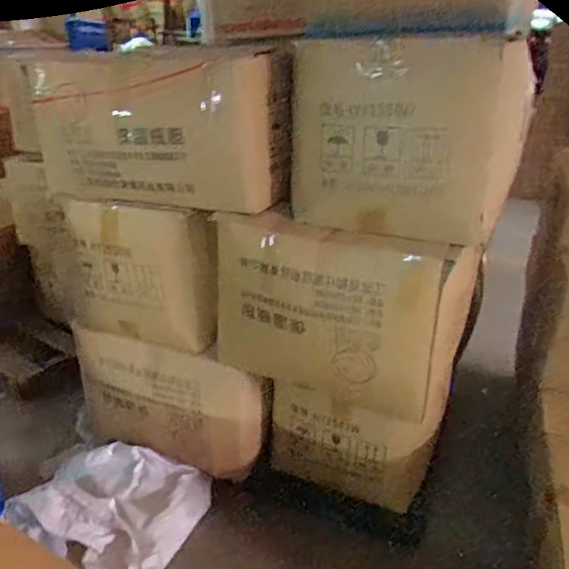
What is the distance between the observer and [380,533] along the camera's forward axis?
1.60 metres

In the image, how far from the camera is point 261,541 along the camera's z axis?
173.0 centimetres

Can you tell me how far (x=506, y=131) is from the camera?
1135 millimetres

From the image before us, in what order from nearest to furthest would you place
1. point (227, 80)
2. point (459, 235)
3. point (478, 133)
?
1. point (478, 133)
2. point (459, 235)
3. point (227, 80)

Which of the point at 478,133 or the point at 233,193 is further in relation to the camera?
the point at 233,193

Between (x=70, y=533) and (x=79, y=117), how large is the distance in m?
1.11

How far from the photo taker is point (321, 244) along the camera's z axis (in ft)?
4.16

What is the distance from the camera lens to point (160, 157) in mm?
1354

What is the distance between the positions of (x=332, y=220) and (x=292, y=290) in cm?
19.1

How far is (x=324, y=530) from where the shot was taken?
167.2cm

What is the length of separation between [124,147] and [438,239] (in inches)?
31.40

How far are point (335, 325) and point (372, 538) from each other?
740 millimetres

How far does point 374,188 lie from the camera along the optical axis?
1234 mm

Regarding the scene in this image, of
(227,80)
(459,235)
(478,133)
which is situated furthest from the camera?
(227,80)

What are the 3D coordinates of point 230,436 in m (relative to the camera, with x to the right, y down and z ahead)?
(-0.157, 0.442, 1.600)

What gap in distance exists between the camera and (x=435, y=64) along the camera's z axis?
108.2 centimetres

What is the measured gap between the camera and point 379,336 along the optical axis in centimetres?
125.5

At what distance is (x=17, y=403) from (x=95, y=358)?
85.3 centimetres

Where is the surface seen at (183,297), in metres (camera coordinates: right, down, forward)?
(-0.271, 0.036, 1.485)

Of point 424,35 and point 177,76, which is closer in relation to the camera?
point 424,35

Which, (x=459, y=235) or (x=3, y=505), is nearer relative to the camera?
(x=459, y=235)

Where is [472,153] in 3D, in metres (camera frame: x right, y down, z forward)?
(0.373, -0.261, 1.095)

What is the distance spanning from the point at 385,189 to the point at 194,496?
1.12 m
